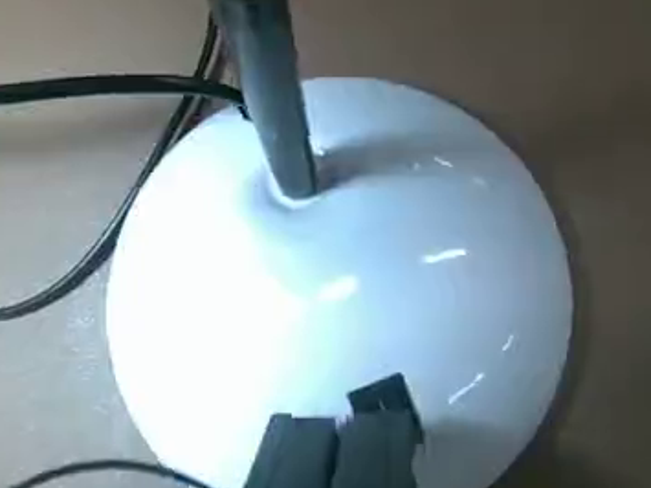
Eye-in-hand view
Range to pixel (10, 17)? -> approximately 10 inches
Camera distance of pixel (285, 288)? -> approximately 8 inches
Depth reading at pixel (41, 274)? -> approximately 9 inches
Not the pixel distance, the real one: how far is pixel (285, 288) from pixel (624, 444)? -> approximately 4 inches
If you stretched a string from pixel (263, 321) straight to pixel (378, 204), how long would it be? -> approximately 2 inches
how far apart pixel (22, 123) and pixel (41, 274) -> approximately 2 inches
